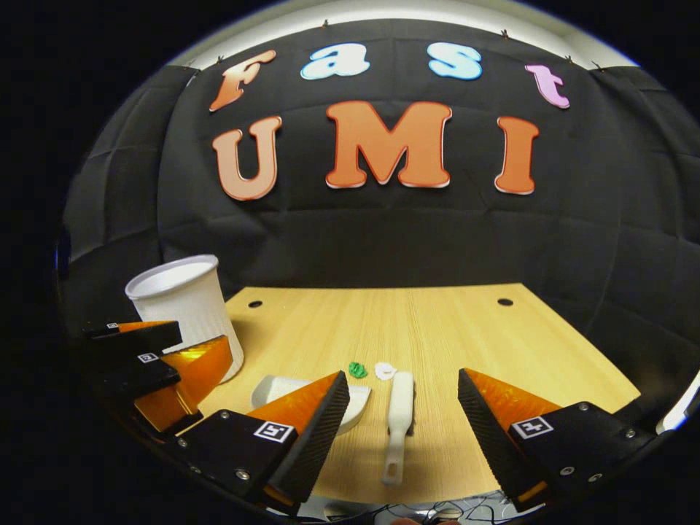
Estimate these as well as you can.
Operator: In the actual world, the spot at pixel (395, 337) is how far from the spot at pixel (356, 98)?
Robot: ~70.5 cm
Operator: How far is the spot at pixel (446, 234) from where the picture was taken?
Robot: ~60.8 cm
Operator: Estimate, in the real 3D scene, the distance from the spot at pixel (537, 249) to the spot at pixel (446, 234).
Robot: ~32.1 cm
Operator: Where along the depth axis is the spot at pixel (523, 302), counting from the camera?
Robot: ~52.6 cm
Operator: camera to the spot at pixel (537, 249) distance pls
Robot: ~56.5 cm
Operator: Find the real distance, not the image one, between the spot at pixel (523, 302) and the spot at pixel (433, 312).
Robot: ~28.3 cm
